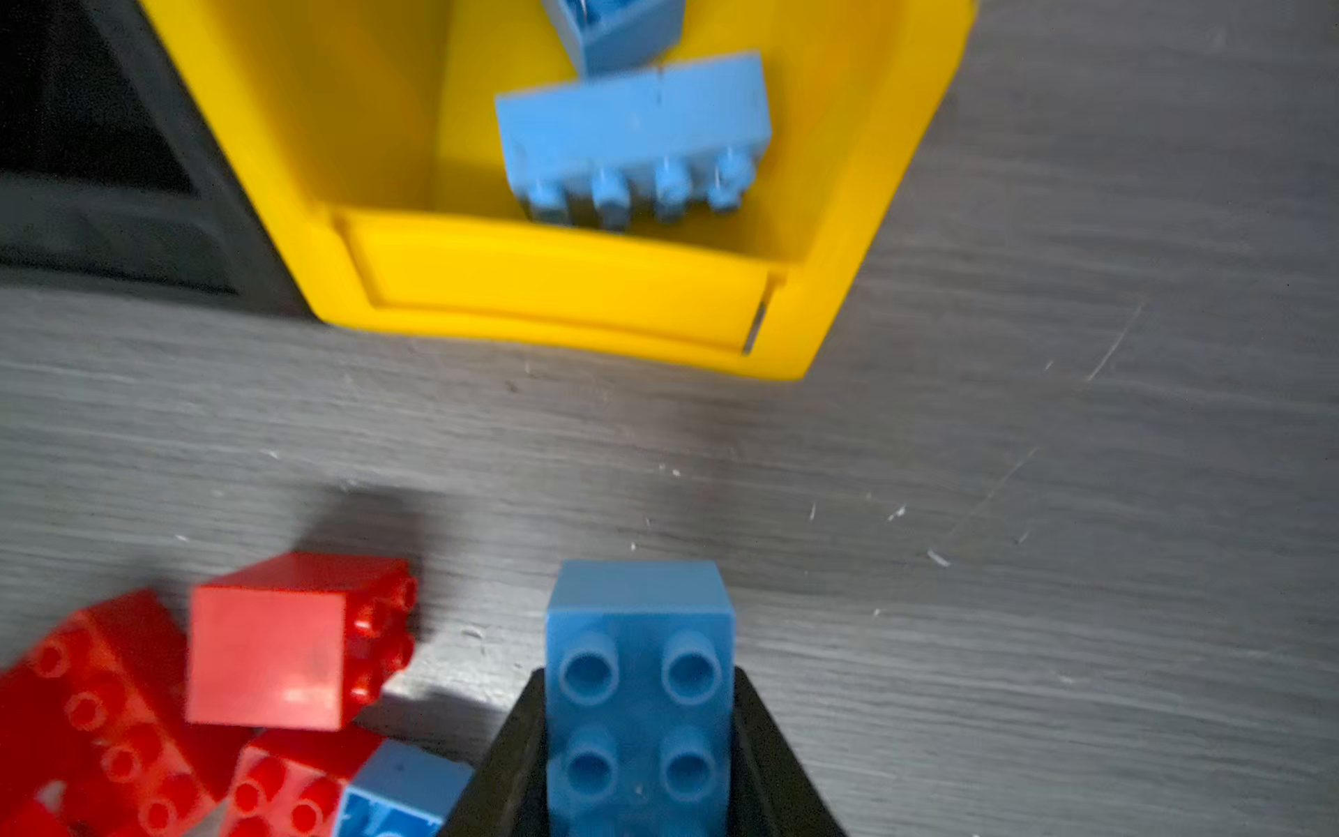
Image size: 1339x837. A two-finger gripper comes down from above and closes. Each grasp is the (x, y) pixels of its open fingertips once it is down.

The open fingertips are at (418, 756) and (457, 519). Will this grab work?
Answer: No

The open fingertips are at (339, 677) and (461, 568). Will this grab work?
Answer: No

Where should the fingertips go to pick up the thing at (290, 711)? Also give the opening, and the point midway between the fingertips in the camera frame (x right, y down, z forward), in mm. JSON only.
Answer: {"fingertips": [[294, 520], [380, 721]], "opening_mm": 60, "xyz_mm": [-90, 54, 136]}

